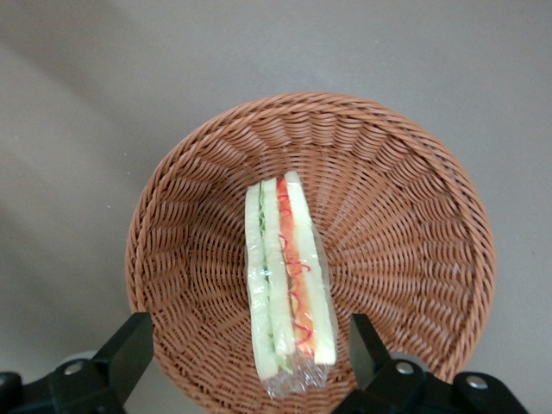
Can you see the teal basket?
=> Nope
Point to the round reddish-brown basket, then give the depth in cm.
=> [405, 224], 29.5 cm
